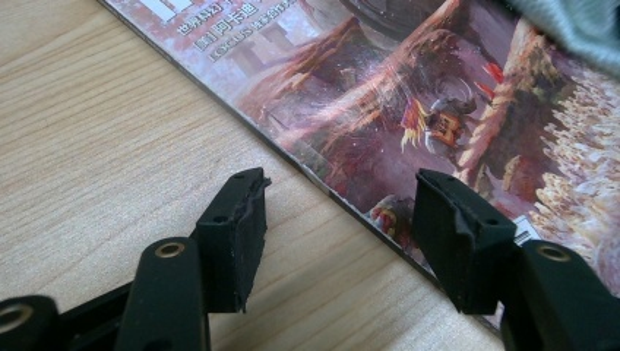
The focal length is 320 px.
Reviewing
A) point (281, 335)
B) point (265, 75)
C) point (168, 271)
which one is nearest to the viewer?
point (168, 271)

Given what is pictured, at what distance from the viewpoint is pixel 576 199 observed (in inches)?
4.91

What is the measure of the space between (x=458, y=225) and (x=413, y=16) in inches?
4.47

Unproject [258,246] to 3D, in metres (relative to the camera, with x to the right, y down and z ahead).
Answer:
(-0.014, 0.019, 0.086)

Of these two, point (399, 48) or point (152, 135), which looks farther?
point (399, 48)

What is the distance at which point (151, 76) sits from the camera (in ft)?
0.40

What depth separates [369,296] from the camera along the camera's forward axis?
10.3 centimetres

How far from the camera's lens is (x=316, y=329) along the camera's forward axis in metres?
0.10

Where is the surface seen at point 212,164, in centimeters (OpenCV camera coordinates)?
(-3.4, -0.4, 11.3)

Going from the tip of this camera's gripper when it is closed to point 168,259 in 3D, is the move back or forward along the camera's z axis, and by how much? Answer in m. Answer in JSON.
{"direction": "back", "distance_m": 0.051}

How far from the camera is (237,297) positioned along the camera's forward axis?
7.0 cm

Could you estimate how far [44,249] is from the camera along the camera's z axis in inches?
3.79

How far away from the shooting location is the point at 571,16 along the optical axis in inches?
5.79

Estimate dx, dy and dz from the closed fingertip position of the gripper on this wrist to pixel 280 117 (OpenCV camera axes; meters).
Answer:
(-0.022, -0.029, 0.010)

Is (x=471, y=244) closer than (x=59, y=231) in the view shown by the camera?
Yes

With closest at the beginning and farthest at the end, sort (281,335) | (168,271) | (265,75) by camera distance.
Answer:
(168,271) → (281,335) → (265,75)

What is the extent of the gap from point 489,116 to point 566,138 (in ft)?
0.12

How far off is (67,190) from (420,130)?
129mm

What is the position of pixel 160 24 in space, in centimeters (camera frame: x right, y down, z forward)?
(-6.1, -6.2, 13.0)

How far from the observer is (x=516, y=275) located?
0.206 ft

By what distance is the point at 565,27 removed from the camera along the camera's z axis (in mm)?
147

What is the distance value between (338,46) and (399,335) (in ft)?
0.38

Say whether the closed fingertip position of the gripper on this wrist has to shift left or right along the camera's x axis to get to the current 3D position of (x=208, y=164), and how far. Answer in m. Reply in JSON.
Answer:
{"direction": "left", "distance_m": 0.047}

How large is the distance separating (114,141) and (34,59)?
48 millimetres

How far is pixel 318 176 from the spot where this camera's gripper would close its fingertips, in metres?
0.01

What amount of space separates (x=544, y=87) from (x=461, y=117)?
4.7 centimetres

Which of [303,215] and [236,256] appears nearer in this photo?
[236,256]
